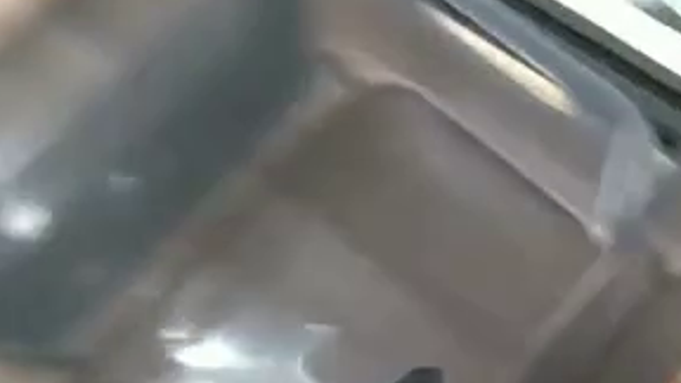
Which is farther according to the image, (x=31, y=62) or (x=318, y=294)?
(x=31, y=62)

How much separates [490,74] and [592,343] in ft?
0.354

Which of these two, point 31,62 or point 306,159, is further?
point 31,62

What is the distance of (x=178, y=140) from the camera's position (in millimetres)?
271

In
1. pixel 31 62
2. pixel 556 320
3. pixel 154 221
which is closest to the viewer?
pixel 556 320

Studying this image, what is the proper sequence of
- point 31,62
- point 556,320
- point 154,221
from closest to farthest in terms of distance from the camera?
1. point 556,320
2. point 154,221
3. point 31,62

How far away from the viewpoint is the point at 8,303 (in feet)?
0.865

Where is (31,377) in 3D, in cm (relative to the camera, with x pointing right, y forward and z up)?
(-10.7, 29.4, -6.7)

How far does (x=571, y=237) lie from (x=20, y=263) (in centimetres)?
17.6

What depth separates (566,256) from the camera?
0.260m

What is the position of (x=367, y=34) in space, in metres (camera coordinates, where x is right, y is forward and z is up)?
(0.012, 0.304, 0.060)

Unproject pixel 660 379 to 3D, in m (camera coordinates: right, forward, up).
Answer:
(0.105, 0.235, -0.062)

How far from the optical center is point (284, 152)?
1.000 feet

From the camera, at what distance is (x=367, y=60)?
1.004 ft

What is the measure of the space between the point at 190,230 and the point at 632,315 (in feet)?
0.539

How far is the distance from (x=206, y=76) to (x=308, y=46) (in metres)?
0.046

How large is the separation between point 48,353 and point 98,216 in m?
0.061

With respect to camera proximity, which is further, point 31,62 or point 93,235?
point 31,62

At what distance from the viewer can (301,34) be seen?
282mm

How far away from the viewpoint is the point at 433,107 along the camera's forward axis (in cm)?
29.5

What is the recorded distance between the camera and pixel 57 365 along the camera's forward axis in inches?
11.56

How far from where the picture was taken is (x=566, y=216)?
265mm
